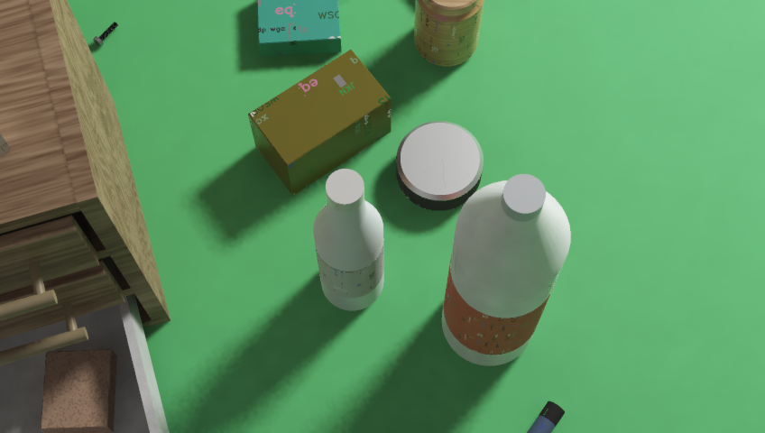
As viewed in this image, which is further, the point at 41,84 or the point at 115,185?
the point at 115,185

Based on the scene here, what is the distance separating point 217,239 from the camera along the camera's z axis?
3.745 ft

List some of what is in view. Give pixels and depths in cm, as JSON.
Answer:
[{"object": "box", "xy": [321, 122], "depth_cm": 110.6}, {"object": "can", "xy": [438, 165], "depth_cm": 113.2}]

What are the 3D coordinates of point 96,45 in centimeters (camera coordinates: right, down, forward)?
(-29.7, -17.8, 122.1)

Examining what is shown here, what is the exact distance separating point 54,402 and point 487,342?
0.39m

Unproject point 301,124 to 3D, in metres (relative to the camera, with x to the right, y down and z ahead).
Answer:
(-0.076, -0.086, 1.105)

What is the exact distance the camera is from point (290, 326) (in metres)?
1.11

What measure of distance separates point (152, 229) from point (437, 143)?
11.43 inches

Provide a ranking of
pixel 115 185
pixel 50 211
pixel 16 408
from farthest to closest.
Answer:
pixel 16 408
pixel 115 185
pixel 50 211

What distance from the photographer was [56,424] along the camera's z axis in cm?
103.1

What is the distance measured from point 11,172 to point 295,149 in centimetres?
32.0

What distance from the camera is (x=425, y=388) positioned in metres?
1.09

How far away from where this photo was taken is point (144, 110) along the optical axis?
1193 mm

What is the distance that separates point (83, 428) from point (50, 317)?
0.12 m

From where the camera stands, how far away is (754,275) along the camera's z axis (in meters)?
1.13

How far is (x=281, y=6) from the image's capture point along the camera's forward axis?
1205mm

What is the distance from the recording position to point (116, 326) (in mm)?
1090

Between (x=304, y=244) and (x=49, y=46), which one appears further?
(x=304, y=244)
